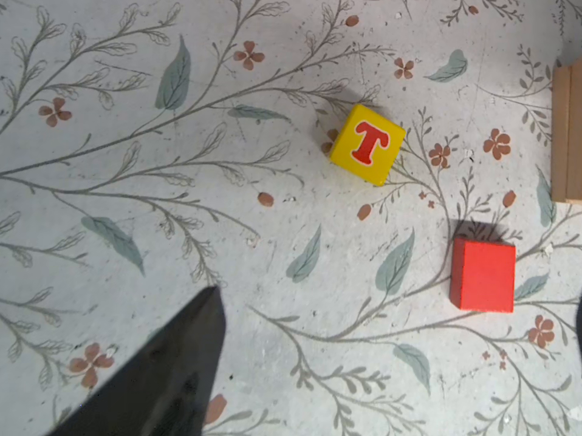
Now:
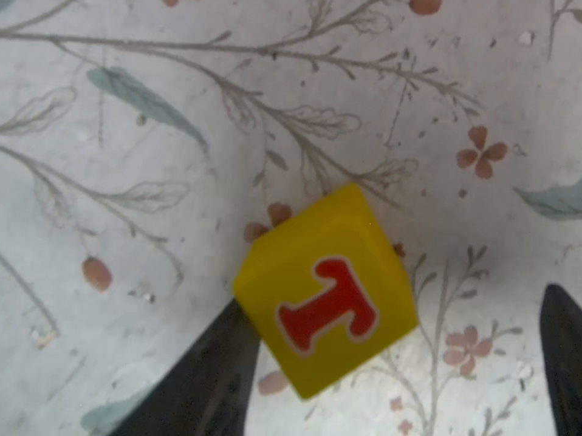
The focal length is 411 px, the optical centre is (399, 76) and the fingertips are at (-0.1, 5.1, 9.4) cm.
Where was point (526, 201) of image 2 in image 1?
[431, 79]
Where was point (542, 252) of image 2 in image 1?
[449, 97]
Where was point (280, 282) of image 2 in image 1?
[346, 144]
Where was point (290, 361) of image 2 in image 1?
[365, 172]
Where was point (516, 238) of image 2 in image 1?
[435, 96]
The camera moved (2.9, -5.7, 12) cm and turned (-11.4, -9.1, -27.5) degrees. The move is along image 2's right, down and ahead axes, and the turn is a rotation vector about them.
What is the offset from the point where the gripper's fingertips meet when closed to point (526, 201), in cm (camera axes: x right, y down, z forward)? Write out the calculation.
In image 1: (431, 79)
Lens distortion: small
Corrected for the turn = (431, 79) rotated by (11.4, 9.1, 27.5) degrees = (511, 29)
Disparity in y = 29 - 201 = -172 px
Pixels from centre = 29 - 76 = -47 px
Depth = (focal length * move down - pixels from centre * move ahead) / disparity = (411 * (-5.7) - (-47) * 12) / (-172) = (-2342.7 - (-564)) / (-172) = -1778.7 / (-172) = 10.3 cm
Right of the camera ≈ 3.2 cm
Down from the camera ≈ 2.9 cm
Offset = (right, down, depth) - fingertips = (3.2, 2.9, 10.3) - (-0.1, 5.1, 9.4) = (3.3, -2.2, 0.9) cm
Between the fingers? no
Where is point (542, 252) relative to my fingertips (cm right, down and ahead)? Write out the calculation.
In image 1: (449, 97)
Lens distortion: small
Corrected for the turn = (449, 97) rotated by (11.4, 9.1, 27.5) degrees = (519, 55)
Disparity in y = 55 - 252 = -197 px
Pixels from centre = 55 - 76 = -21 px
Depth = (focal length * move down - pixels from centre * move ahead) / disparity = (411 * (-5.7) - (-21) * 12) / (-197) = (-2342.7 - (-252)) / (-197) = -2090.7 / (-197) = 10.6 cm
Right of the camera ≈ 3.7 cm
Down from the camera ≈ 4.2 cm
Offset = (right, down, depth) - fingertips = (3.7, 4.2, 10.6) - (-0.1, 5.1, 9.4) = (3.8, -0.9, 1.2) cm
Between the fingers? maybe
